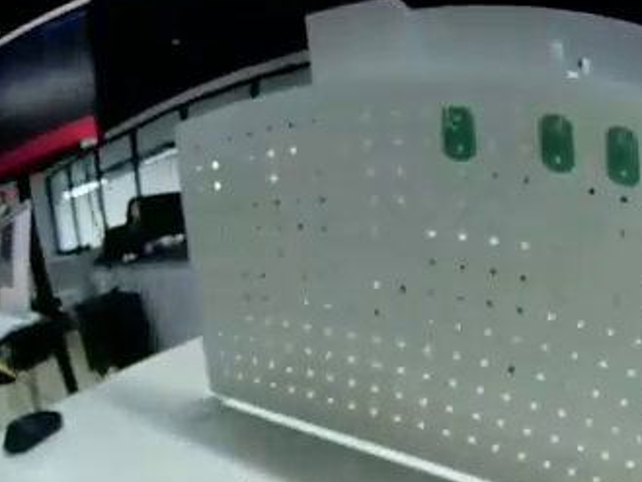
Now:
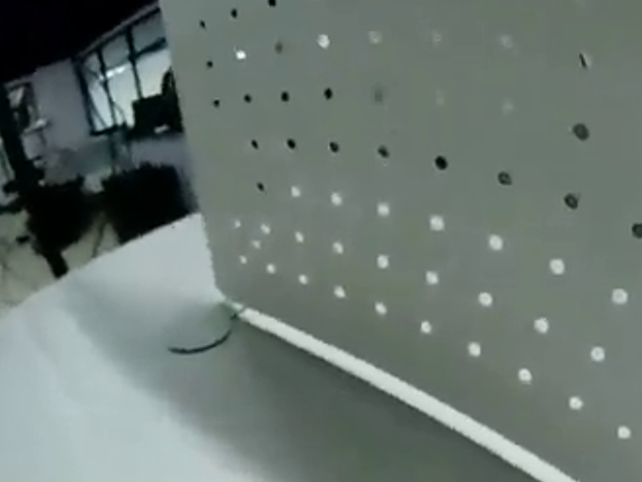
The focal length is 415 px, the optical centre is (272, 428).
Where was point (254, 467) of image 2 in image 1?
[239, 460]
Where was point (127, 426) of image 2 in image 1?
[173, 451]
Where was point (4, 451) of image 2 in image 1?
[98, 466]
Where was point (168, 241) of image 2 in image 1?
[169, 361]
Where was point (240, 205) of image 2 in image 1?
[226, 344]
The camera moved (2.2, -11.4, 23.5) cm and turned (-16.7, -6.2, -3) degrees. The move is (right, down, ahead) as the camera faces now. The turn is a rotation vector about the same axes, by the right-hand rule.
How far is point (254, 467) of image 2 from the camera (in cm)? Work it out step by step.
In image 1: (239, 460)
Lens distortion: small
Without the rotation = (239, 460) rotated by (16.7, 6.2, 3) degrees = (286, 337)
Disparity in y = 337 - 467 = -130 px
Pixels from centre = 337 - 428 = -91 px
Depth = (focal length * move down - pixels from centre * move ahead) / disparity = (415 * (-11.4) - (-91) * 23.5) / (-130) = (-4731 - (-2138.5)) / (-130) = -2592.5 / (-130) = 19.9 cm
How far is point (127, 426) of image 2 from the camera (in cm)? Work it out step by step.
In image 1: (173, 451)
Lens distortion: too large to triangulate
Depth ~ 23.0 cm
